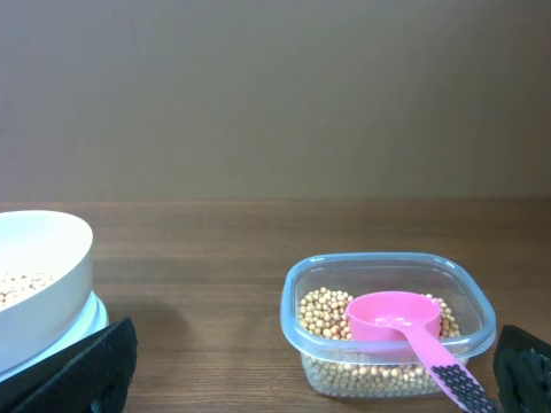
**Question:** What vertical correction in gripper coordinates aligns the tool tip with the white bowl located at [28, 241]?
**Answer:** down: 10.4 centimeters

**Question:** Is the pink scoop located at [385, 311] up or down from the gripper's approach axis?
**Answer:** down

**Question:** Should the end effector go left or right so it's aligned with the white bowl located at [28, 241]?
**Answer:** left

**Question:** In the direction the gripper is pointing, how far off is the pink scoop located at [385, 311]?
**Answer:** approximately 18.4 centimeters

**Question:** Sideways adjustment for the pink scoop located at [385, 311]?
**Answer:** right: 5.8 centimeters

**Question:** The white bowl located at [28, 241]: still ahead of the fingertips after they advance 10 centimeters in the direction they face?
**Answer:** yep

